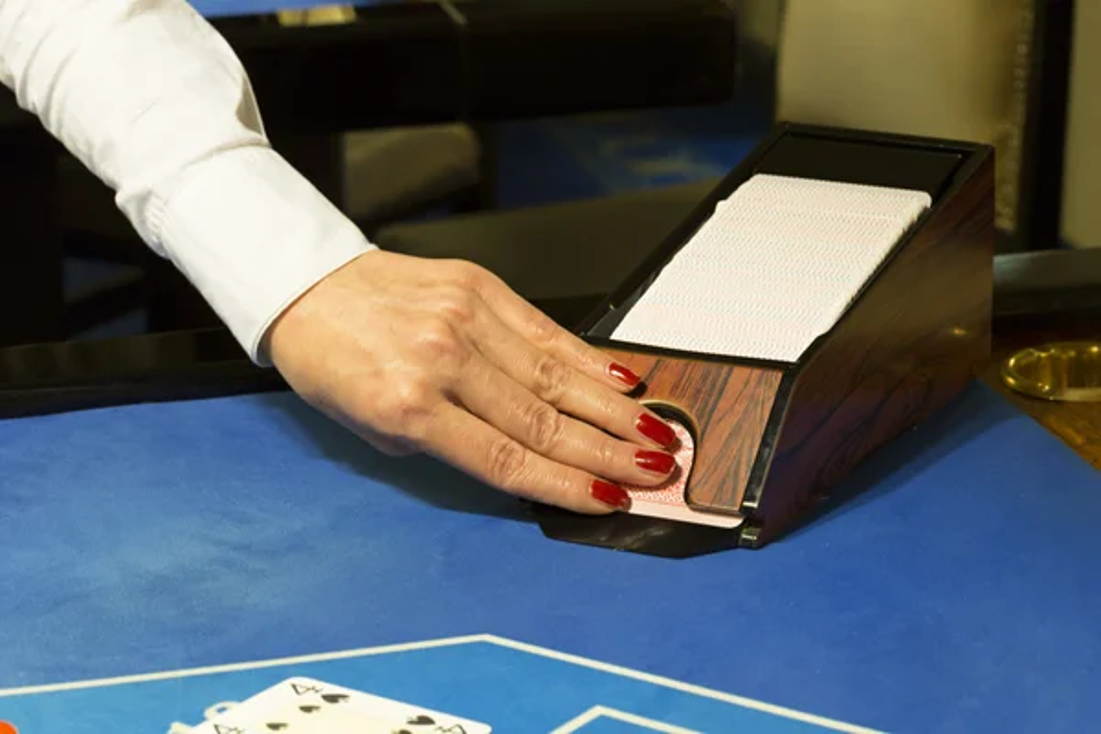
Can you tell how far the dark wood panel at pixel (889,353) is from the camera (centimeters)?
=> 114
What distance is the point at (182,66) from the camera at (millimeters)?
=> 1212
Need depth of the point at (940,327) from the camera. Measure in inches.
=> 46
